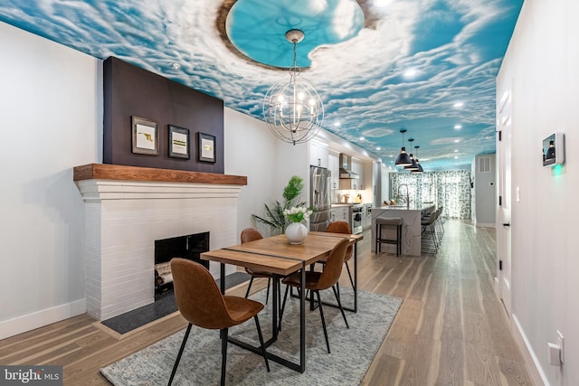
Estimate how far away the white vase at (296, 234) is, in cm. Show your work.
Endpoints: (285, 231), (308, 231)
Real span ≈ 21.6 cm
Span in the image = 308 - 285 = 23 px
Focal length ≈ 280 px
Depth = focal length × real span / span in the image = 280 × 21.6 / 23 = 263.0 cm
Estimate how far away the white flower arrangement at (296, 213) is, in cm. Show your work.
Endpoints: (283, 214), (313, 211)
Real span ≈ 28.1 cm
Span in the image = √((313 - 283)² + (214 - 211)²) = 30 px
Depth = focal length × real span / span in the image = 280 × 28.1 / 30 = 262.3 cm
